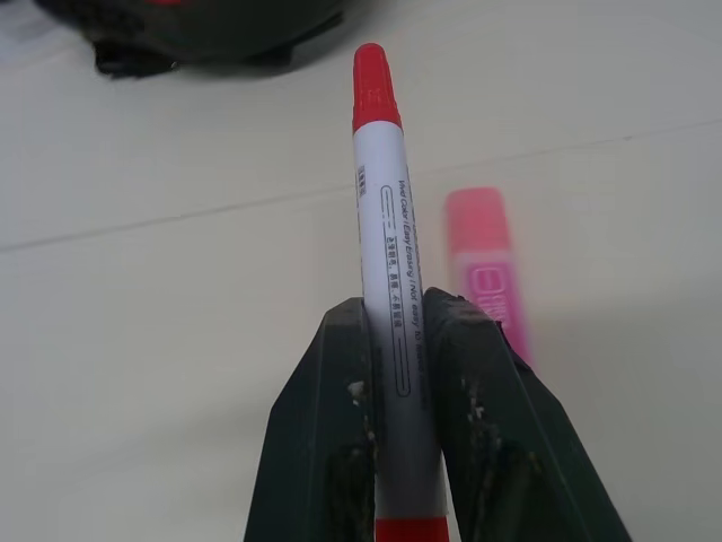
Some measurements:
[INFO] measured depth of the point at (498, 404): 6.1 centimetres
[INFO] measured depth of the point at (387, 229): 10.0 centimetres
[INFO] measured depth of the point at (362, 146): 11.4 centimetres
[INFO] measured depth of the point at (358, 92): 12.4 centimetres
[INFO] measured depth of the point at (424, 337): 8.8 centimetres
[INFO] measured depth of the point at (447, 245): 20.7 centimetres
